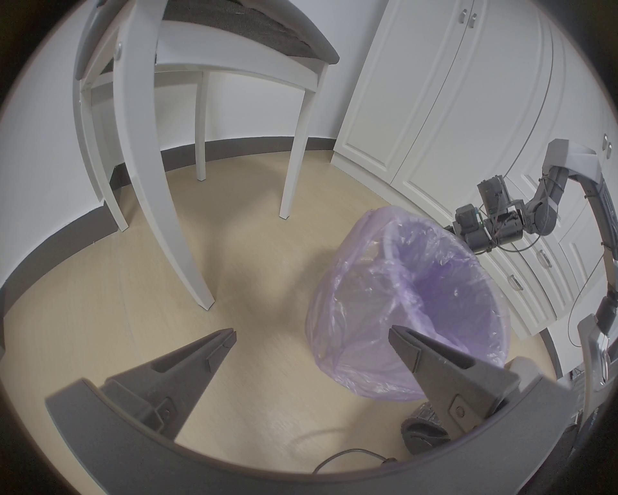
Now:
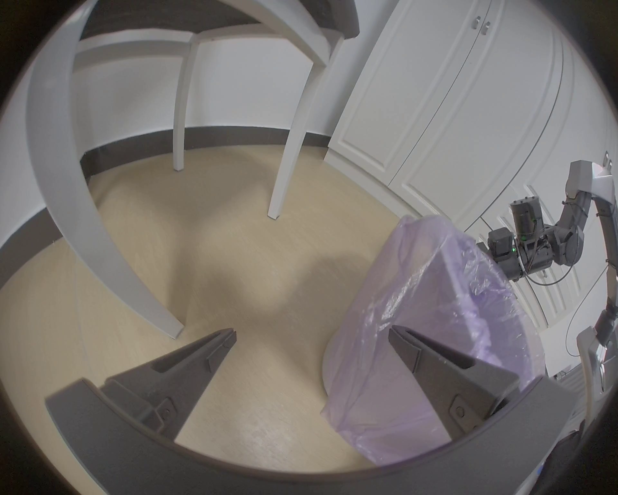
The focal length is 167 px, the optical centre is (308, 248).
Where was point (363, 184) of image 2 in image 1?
[368, 184]
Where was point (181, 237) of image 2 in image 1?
[209, 236]
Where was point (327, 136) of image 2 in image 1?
[333, 140]
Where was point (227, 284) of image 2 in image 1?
[247, 270]
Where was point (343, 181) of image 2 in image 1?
[348, 182]
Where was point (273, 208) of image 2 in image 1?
[283, 210]
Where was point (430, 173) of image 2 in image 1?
[429, 170]
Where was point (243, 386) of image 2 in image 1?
[259, 346]
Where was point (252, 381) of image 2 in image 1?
[266, 342]
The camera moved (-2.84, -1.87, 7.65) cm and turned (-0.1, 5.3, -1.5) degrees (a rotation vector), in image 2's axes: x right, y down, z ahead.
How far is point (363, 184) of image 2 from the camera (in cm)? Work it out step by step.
In image 1: (368, 184)
Lens distortion: small
Corrected for the turn = (368, 184) rotated by (0.1, -5.3, 1.5) degrees = (353, 187)
Shift in x = 353 - 363 = -10 px
Pixels from centre = 353 - 308 = 45 px
Depth = (focal length · move right - pixels from centre · move ahead) / shift = (167 · (-2.84) - 45 · 7.65) / (-10) = (-474.28 - 344.25) / (-10) = -818.53 / (-10) = 81.9 cm
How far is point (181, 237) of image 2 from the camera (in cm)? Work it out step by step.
In image 1: (209, 236)
Lens distortion: too large to triangulate
Depth ≈ 29.3 cm
